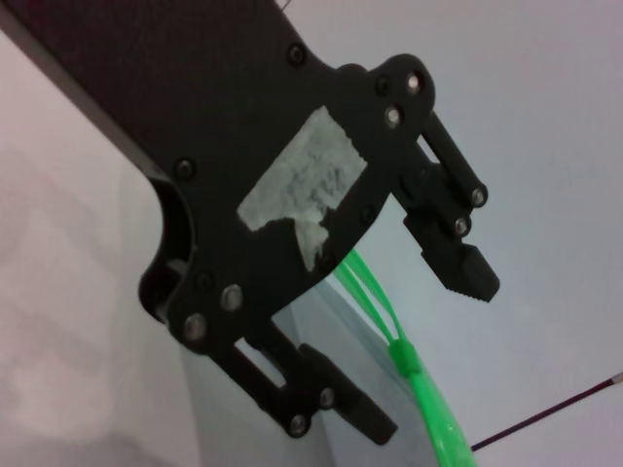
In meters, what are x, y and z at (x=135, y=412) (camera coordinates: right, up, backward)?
(-0.084, -0.082, -0.274)

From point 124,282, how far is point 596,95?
334 millimetres

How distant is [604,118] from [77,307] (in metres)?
0.354

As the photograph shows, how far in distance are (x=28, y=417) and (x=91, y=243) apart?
0.335ft

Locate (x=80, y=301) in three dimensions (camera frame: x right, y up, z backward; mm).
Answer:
(-116, -32, -289)

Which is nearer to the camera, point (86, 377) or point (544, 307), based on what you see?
point (86, 377)

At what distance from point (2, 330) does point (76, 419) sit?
0.050 m

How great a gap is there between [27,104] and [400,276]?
0.308 metres

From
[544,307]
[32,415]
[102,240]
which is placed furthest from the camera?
[544,307]

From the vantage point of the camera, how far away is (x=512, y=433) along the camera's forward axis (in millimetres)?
438

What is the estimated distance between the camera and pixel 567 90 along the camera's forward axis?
0.425 meters

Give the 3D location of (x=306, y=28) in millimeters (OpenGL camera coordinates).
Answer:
(-12, 200, -575)

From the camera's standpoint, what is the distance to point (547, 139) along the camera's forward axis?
432 mm

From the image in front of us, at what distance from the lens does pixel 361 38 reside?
1.768 feet

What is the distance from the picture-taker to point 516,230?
1.455ft

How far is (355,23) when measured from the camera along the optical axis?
54.3 cm

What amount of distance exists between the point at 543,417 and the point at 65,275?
1.094ft

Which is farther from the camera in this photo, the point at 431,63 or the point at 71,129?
the point at 431,63

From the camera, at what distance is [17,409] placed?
0.240m

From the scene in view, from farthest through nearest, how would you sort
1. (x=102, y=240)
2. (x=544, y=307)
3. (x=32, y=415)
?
(x=544, y=307)
(x=102, y=240)
(x=32, y=415)

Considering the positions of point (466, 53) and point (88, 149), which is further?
point (466, 53)

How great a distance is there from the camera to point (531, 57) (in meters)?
0.442

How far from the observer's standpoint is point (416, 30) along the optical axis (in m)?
0.507
